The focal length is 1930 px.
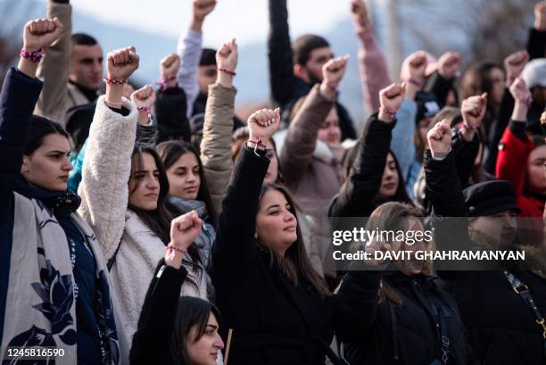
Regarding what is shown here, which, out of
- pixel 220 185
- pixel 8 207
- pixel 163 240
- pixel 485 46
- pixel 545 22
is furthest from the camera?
pixel 485 46

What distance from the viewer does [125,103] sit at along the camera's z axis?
9038mm

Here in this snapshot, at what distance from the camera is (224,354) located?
9038mm

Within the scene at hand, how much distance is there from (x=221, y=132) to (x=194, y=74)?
2086mm

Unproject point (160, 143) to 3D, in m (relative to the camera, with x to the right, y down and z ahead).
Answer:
(-0.64, -0.22, 11.01)

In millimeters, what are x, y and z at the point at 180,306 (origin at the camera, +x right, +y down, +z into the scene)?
(-399, 536, 8344)

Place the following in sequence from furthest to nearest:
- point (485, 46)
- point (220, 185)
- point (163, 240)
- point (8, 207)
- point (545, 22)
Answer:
point (485, 46) → point (545, 22) → point (220, 185) → point (163, 240) → point (8, 207)

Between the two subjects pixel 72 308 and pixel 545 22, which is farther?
pixel 545 22

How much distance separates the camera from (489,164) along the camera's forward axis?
13290mm

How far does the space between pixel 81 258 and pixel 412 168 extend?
5.48 metres

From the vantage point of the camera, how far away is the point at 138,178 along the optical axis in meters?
9.64

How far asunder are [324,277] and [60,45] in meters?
2.20

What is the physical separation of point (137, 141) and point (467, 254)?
6.61 feet

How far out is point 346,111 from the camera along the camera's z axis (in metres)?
15.6

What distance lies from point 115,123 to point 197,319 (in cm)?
108

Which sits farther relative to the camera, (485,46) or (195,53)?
(485,46)

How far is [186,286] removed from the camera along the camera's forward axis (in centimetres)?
903

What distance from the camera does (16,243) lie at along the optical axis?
26.0 ft

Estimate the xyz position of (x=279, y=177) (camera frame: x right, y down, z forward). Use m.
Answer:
(0.04, -0.03, 11.48)

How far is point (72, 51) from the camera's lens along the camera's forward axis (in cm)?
1319

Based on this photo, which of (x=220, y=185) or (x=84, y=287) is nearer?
(x=84, y=287)

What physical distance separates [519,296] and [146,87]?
233 cm

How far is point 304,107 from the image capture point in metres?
12.1
